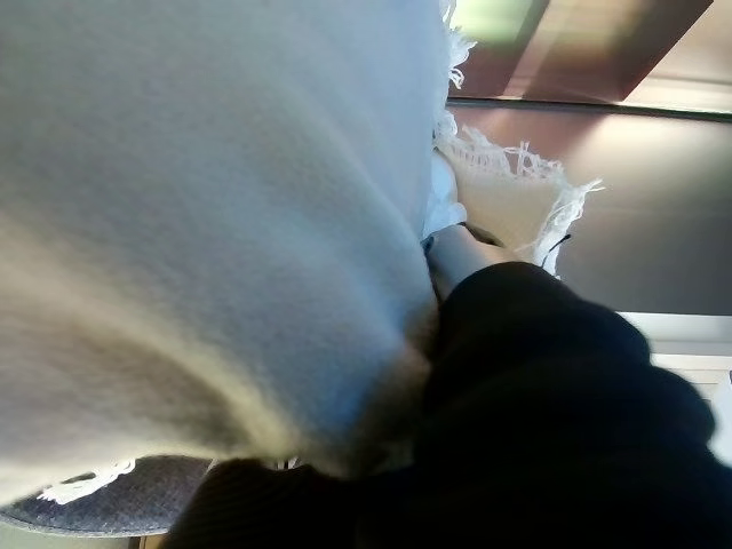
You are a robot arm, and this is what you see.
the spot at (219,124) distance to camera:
54 millimetres
